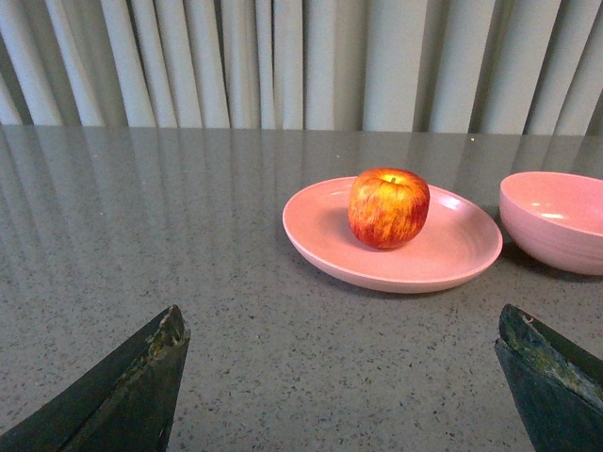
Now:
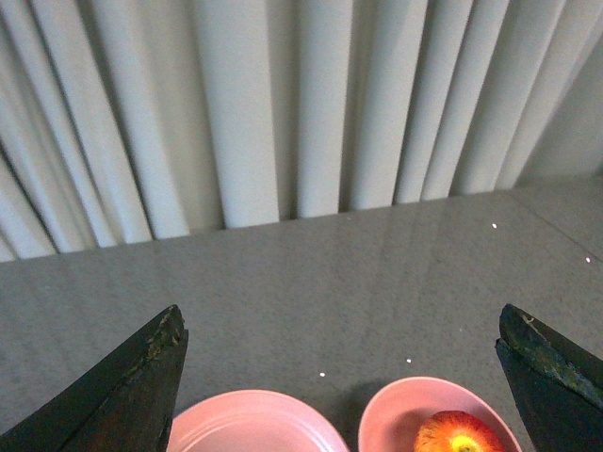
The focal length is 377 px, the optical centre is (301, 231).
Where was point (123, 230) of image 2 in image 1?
[284, 118]
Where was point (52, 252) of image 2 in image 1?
[227, 127]
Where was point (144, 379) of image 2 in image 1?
on the gripper
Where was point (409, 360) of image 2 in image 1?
hidden
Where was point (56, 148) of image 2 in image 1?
[254, 31]
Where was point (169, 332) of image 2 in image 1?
on the gripper
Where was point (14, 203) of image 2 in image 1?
[215, 75]
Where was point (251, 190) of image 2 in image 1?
[392, 93]
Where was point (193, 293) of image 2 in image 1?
[337, 157]
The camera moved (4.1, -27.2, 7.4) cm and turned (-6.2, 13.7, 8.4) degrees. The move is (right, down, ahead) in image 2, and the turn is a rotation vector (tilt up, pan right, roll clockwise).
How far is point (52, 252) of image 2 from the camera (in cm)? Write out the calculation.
In image 1: (227, 127)
Lens distortion: small
Without the rotation = (227, 127) rotated by (6.2, -13.7, -8.4) degrees = (102, 91)
Disparity in y = 91 - 252 = -161 px
Pixels from centre = 91 - 231 = -140 px
Depth = (focal length * move down - pixels from centre * move ahead) / disparity = (377 * (-27.2) - (-140) * 7.4) / (-161) = (-10254.4 - (-1036)) / (-161) = -9218.4 / (-161) = 57.3 cm
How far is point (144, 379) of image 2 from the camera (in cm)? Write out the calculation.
In image 1: it moves with the camera, so can't triangulate
Depth ~ 7.7 cm
